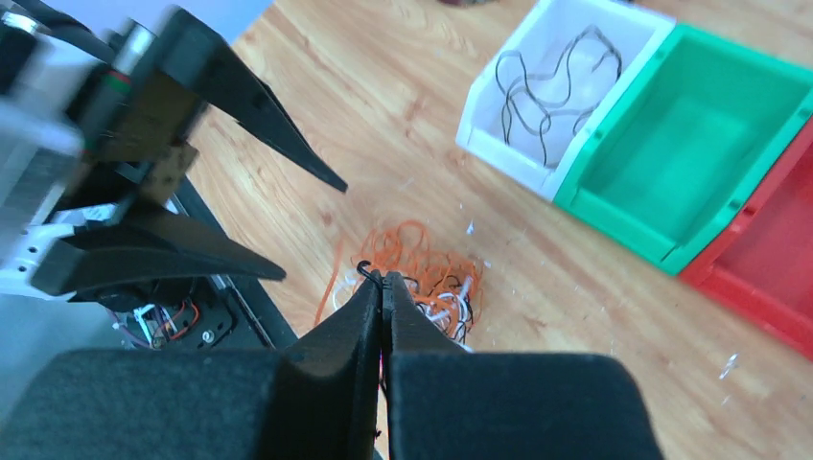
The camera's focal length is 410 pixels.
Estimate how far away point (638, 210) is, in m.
0.397
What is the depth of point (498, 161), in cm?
41.9
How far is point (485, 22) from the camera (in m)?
0.507
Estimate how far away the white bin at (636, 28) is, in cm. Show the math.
Real size ≈ 11.8 cm
Edges: (507, 40), (608, 111)
Size in the image = √((608 - 507)² + (111 - 40)²) = 123 px
Depth = focal length · real size / size in the image = 410 · 11.8 / 123 = 39.3 cm
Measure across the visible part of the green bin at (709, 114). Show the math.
Real size ≈ 12.2 cm
Edges: (625, 93), (753, 189)
Size in the image = √((753 - 625)² + (189 - 93)²) = 160 px
